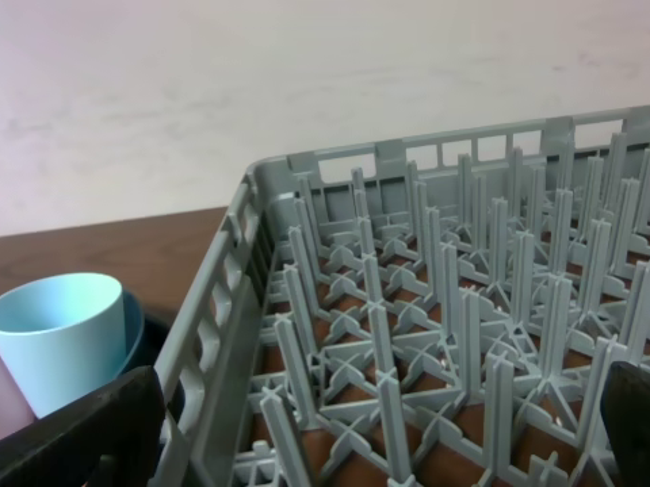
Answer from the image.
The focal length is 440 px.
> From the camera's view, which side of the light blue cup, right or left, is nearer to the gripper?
right
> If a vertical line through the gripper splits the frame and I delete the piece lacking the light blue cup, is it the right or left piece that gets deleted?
right
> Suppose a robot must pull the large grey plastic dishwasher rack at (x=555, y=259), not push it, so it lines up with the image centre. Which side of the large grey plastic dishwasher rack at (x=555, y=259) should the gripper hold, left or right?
left
